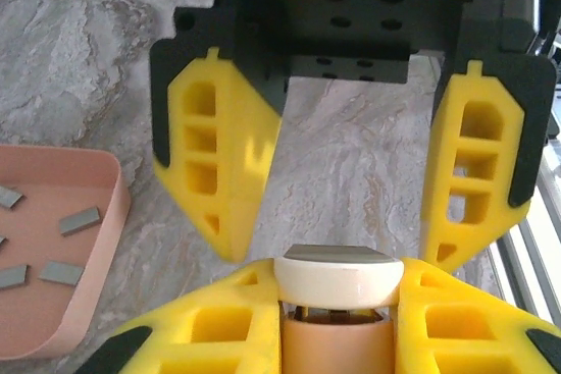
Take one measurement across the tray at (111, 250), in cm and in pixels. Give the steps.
Physical span ≈ 13.2 cm
Opposite edges: (65, 148), (65, 354)
Span in pixels = 354 − 148 = 206 px
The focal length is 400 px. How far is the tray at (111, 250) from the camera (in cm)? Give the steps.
Distance from the camera = focal length × physical span / span in pixels = 400 × 13.2 / 206 = 25.6 cm
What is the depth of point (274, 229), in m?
0.30
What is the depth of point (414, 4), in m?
0.11
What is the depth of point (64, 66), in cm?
38.2
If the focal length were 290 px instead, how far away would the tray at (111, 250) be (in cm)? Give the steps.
Distance from the camera = focal length × physical span / span in pixels = 290 × 13.2 / 206 = 18.6 cm
